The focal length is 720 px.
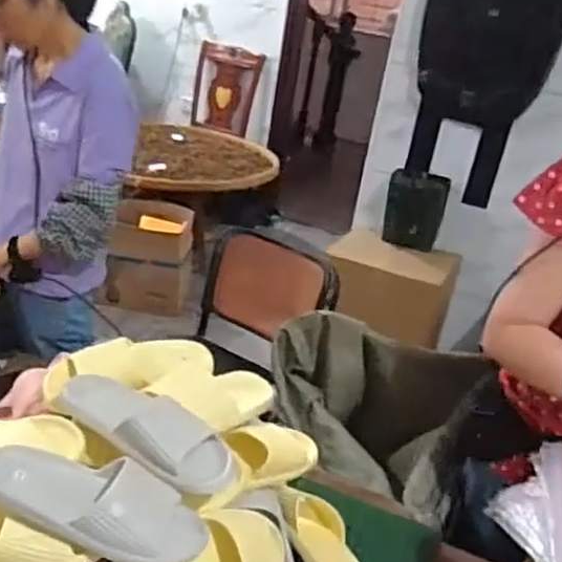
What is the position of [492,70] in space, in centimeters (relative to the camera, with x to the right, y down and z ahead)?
(62.7, -61.8, 230.8)

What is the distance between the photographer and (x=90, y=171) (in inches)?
55.65

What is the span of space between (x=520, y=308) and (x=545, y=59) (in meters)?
1.376

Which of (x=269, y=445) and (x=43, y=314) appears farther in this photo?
(x=43, y=314)

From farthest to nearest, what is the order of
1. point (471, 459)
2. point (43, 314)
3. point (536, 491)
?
point (43, 314) → point (471, 459) → point (536, 491)

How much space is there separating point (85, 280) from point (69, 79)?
38.5 cm

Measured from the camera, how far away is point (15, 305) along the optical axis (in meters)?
1.446

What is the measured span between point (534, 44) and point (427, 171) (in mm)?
472

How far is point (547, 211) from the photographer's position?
1.070 m

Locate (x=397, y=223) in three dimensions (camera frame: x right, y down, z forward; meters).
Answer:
(0.399, -0.188, 2.567)

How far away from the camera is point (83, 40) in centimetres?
138.3

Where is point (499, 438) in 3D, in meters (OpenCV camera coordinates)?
(0.377, 0.276, 1.254)

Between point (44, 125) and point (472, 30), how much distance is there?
4.667 feet

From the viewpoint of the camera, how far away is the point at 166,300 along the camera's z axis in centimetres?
269.2

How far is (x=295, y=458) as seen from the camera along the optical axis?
0.979 metres

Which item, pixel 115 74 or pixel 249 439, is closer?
pixel 249 439

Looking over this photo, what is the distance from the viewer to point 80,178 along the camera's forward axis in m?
1.405

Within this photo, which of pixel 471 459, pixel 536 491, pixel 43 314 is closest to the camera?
pixel 536 491

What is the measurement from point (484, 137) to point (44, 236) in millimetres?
1537

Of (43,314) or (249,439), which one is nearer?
(249,439)

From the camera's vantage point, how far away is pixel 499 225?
2433 mm

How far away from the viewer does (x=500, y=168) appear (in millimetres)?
2401

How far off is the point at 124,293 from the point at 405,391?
157.0 centimetres
